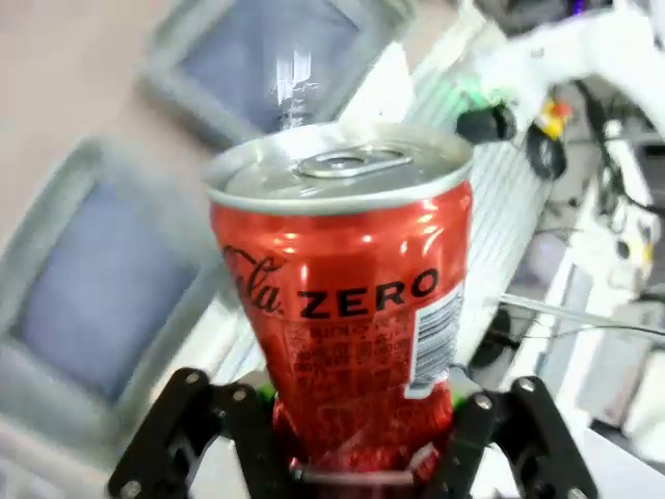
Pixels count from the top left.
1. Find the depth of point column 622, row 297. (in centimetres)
96.4
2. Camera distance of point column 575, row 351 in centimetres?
82.1
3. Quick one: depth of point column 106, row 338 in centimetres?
38.4
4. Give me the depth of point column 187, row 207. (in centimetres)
40.2
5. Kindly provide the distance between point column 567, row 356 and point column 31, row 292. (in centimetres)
108.4
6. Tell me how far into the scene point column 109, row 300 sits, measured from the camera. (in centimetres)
38.2
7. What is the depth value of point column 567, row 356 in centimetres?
81.0
